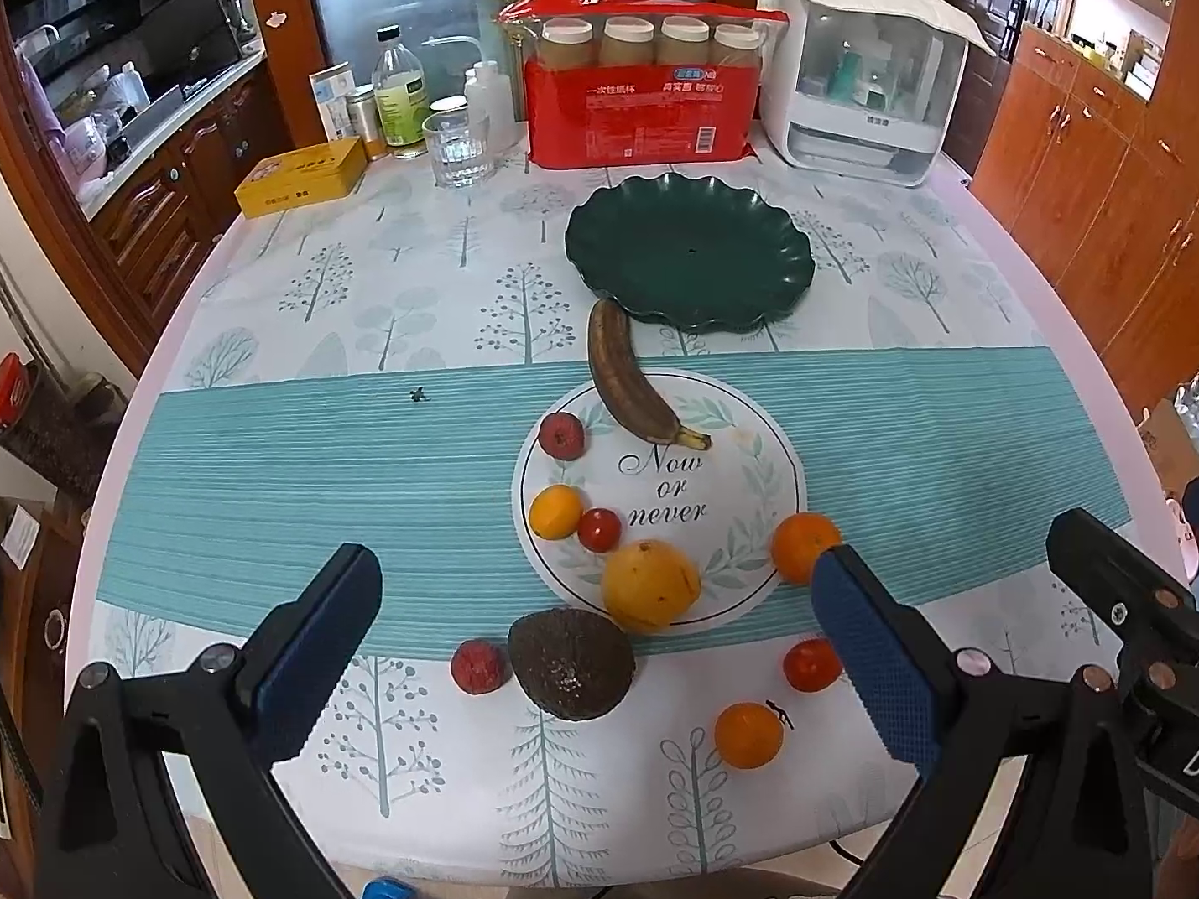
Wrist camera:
Prompt: After a horizontal flip of the picture, which one should I tell a viewer is the rightmost, the small red fruit seen at <478, 670> or the red tomato seen at <810, 666>?
Response: the small red fruit

Prompt: Looking from the camera, should the label 'the red tomato seen at <810, 666> is on the left of the small red fruit seen at <478, 670>' be rejected?
Response: yes

